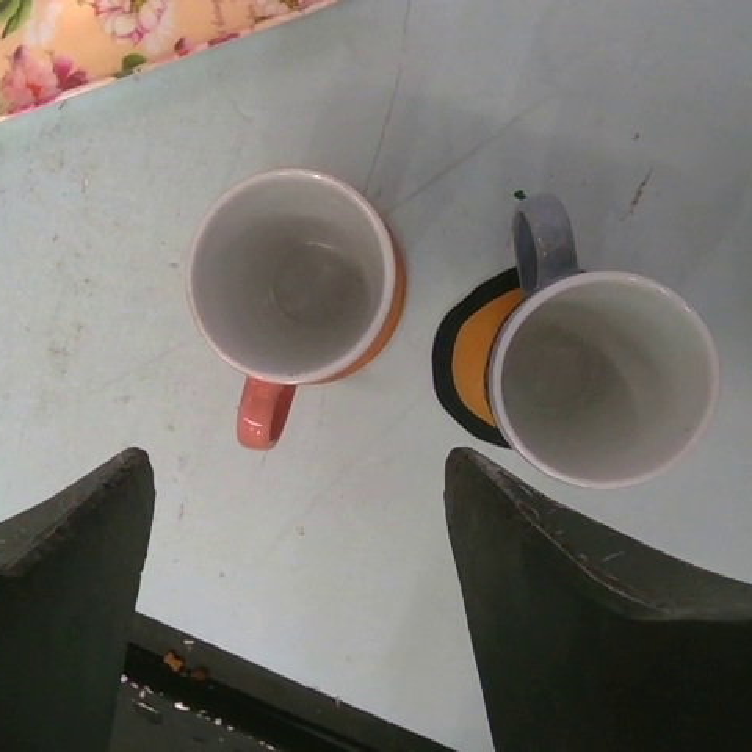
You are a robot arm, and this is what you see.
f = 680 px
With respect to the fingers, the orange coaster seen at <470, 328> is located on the right.
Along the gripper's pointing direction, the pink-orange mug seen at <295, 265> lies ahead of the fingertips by 147 millimeters.
